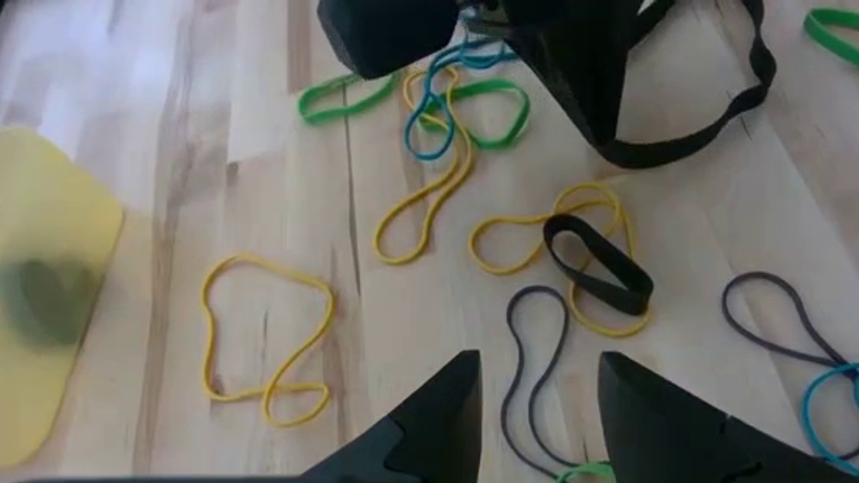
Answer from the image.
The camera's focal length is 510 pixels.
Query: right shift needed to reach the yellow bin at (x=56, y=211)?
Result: No
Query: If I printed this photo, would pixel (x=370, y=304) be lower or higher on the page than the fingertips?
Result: Higher
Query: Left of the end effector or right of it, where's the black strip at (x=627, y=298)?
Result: Right
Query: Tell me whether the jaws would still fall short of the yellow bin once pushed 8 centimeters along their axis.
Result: Yes
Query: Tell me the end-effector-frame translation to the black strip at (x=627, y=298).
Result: 4.5 centimeters to the right, 2.2 centimeters down, 10.1 centimeters forward
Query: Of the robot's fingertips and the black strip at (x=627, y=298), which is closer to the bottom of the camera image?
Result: The robot's fingertips
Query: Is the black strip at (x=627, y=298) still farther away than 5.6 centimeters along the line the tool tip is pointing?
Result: Yes
